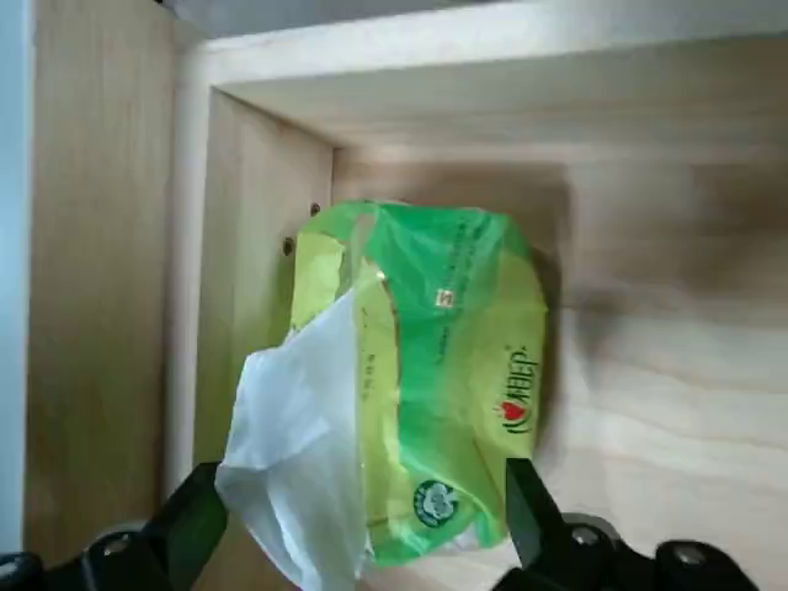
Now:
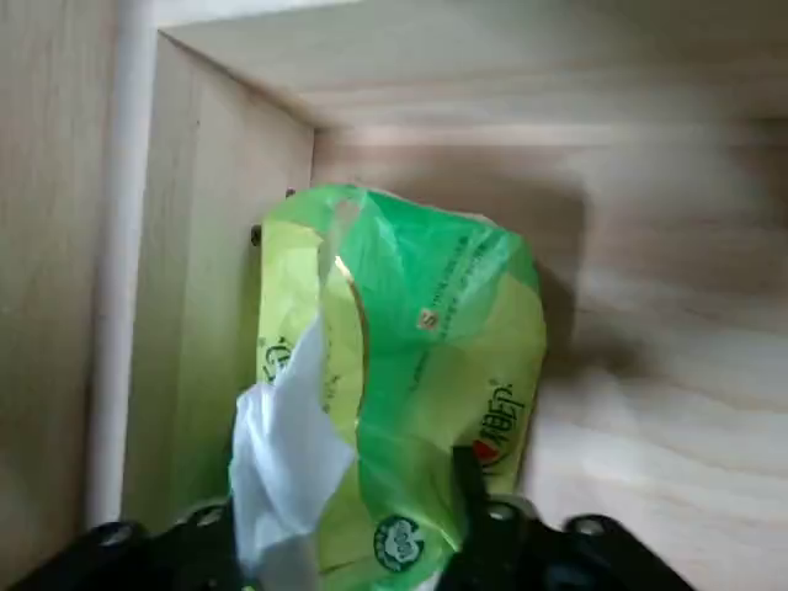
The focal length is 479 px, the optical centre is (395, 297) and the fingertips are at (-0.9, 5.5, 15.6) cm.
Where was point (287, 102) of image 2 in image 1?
[312, 130]
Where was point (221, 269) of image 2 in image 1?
[261, 275]
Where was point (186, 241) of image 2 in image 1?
[234, 256]
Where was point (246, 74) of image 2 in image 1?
[280, 113]
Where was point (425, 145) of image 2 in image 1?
[429, 161]
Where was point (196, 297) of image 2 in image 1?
[242, 301]
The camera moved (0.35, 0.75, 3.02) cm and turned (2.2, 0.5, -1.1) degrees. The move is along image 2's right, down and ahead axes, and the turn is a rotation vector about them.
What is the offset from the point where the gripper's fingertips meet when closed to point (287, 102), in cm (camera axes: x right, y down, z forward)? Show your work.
In image 1: (312, 130)
Lens distortion: small
Without the rotation = (312, 130) rotated by (-2.2, -0.5, 1.1) degrees = (312, 149)
Parallax in y = 149 - 102 = 47 px
Pixels from centre = 149 - 297 = -148 px
Depth = (focal length · move down - pixels from centre · move ahead) / parallax = (479 · 0.75 - (-148) · 3.02) / 47 = (359.25 - (-446.96)) / 47 = 806.21 / 47 = 17.2 cm
Right of the camera = (x - centre x) · depth / focal length = (287 - 395) · 17.2 / 479 = -3.9 cm
Down from the camera = (y - centre y) · depth / focal length = (102 - 297) · 17.2 / 479 = -7.0 cm
Offset = (right, down, depth) - fingertips = (-3.9, -7.0, 17.2) - (-0.9, 5.5, 15.6) = (-3.0, -12.5, 1.6) cm
Is that point where the fingertips would close? no
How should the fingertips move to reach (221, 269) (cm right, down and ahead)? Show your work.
In image 1: (261, 275)
Lens distortion: small
Without the rotation = (261, 275) rotated by (-2.2, -0.5, 1.1) degrees = (257, 291)
Parallax in x = 257 - 221 = 36 px
Pixels from centre = 257 - 395 = -138 px
Depth = (focal length · move right - pixels from centre · move ahead) / parallax = (479 · 0.35 - (-138) · 3.02) / 36 = (167.65 - (-416.76)) / 36 = 584.41 / 36 = 16.2 cm
Right of the camera = (x - centre x) · depth / focal length = (221 - 395) · 16.2 / 479 = -5.9 cm
Down from the camera = (y - centre y) · depth / focal length = (269 - 297) · 16.2 / 479 = -0.9 cm
Offset = (right, down, depth) - fingertips = (-5.9, -0.9, 16.2) - (-0.9, 5.5, 15.6) = (-5.0, -6.4, 0.6) cm
Is that point where the fingertips would close? no
